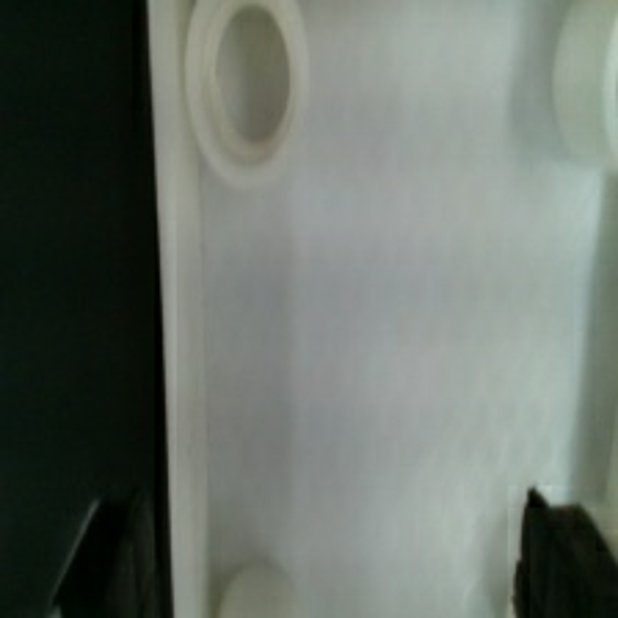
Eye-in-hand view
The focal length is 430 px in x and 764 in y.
Input: Looking at this photo, what's the depth of the point at (x=495, y=555)?
Options: 0.110 m | 0.172 m
Output: 0.172 m
Input: Looking at this photo, what's the depth of the point at (x=268, y=48)?
Options: 0.142 m | 0.203 m | 0.291 m | 0.099 m
Output: 0.142 m
Input: Looking at this photo, what's the depth of the point at (x=558, y=166)?
Options: 0.078 m | 0.151 m | 0.293 m | 0.040 m
Output: 0.151 m
Input: Looking at this photo, what's the depth of the point at (x=122, y=470)?
Options: 0.164 m | 0.323 m
Output: 0.164 m
Input: Looking at this photo, what's the depth of the point at (x=302, y=497)?
Options: 0.711 m | 0.343 m | 0.165 m
Output: 0.165 m
Input: Looking at this photo, what's the depth of the point at (x=64, y=56)?
Options: 0.141 m | 0.344 m | 0.220 m | 0.538 m
Output: 0.141 m
Input: Need depth of the point at (x=299, y=205) from the camera.
Options: 0.255 m | 0.149 m | 0.435 m | 0.088 m
Output: 0.149 m
